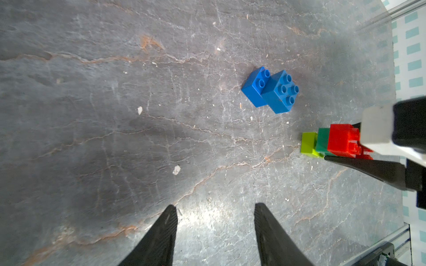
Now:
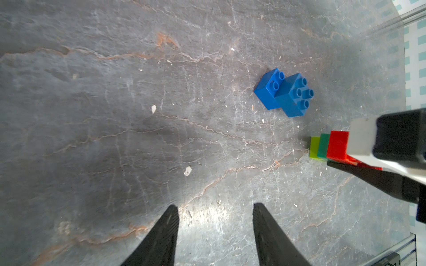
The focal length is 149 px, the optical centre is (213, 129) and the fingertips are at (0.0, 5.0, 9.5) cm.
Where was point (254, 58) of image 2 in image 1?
[240, 57]
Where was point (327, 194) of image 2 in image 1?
[319, 188]
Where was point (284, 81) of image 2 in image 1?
[271, 78]
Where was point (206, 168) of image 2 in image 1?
[195, 166]
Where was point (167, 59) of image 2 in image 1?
[152, 61]
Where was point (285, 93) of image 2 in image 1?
[271, 90]
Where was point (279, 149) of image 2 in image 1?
[269, 146]
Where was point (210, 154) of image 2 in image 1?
[199, 153]
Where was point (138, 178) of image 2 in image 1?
[126, 179]
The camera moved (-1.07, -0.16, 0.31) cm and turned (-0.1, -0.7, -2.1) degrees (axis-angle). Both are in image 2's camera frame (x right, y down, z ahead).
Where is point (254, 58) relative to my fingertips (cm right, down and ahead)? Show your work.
Same point in image 1: (240, 57)
Lens distortion: small
Corrected for the turn = (240, 57) rotated by (0.1, 0.7, 2.1) degrees = (245, 58)
Parallax in x = 245 − 254 = -9 px, too small to triangulate
Depth ≈ 18.3 cm
Right of the camera ≈ 5.0 cm
Down from the camera ≈ -8.2 cm
Offset = (right, down, depth) − fingertips = (5.0, -8.2, 18.3) − (0.0, 5.0, 9.5) = (5.0, -13.2, 8.8) cm
Between the fingers? no
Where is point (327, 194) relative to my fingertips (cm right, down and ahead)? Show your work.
Same point in image 1: (319, 188)
Lens distortion: small
Corrected for the turn = (319, 188) rotated by (0.1, 0.7, 2.1) degrees = (319, 192)
Parallax in x = 319 − 327 = -8 px, too small to triangulate
Depth ≈ 24.6 cm
Right of the camera ≈ 18.8 cm
Down from the camera ≈ 10.1 cm
Offset = (right, down, depth) − fingertips = (18.8, 10.1, 24.6) − (0.0, 5.0, 9.5) = (18.8, 5.1, 15.1) cm
Between the fingers? no
